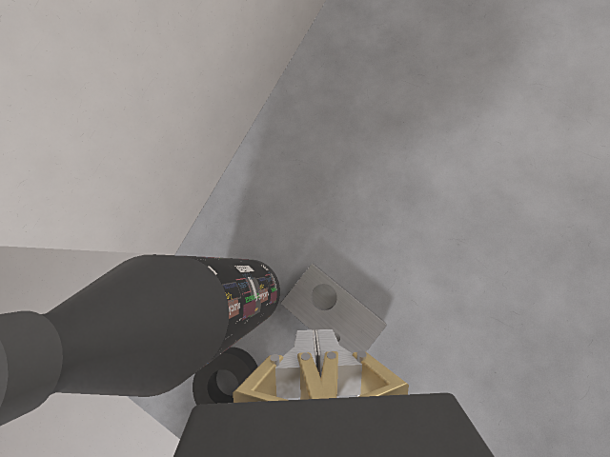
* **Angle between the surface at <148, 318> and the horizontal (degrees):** 64°
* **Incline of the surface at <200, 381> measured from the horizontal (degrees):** 0°
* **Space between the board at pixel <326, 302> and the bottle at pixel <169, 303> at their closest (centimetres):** 0.5 cm
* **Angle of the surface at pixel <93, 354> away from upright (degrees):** 27°
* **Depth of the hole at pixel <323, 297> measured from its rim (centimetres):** 0.9 cm
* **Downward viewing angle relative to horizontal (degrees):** 79°
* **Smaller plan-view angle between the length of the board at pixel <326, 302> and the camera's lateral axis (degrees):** 39°
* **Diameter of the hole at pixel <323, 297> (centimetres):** 2.5 cm
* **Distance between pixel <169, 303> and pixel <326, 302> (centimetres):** 16.9 cm
